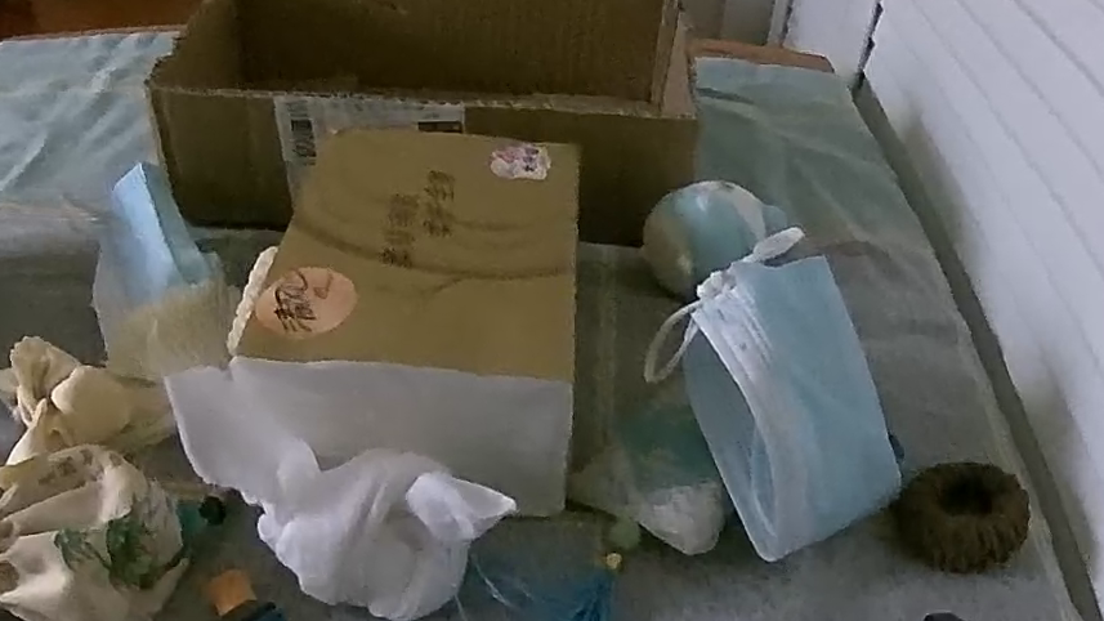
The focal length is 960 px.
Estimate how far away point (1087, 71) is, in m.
0.320
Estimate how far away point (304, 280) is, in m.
0.268
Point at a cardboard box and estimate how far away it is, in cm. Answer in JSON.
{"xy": [289, 59], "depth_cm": 45.5}
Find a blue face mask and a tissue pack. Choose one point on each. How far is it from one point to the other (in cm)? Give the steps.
Blue face mask: at (782, 391), depth ≈ 26.6 cm
Tissue pack: at (411, 321), depth ≈ 26.0 cm
Offset across the image ≈ 10.5 cm
Depth offset = 26.6 − 26.0 = 0.6 cm
Total distance = √(offset across the image² + depth offset²) = √(10.5² + 0.6²) = 10.5 cm
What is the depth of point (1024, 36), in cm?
37.1
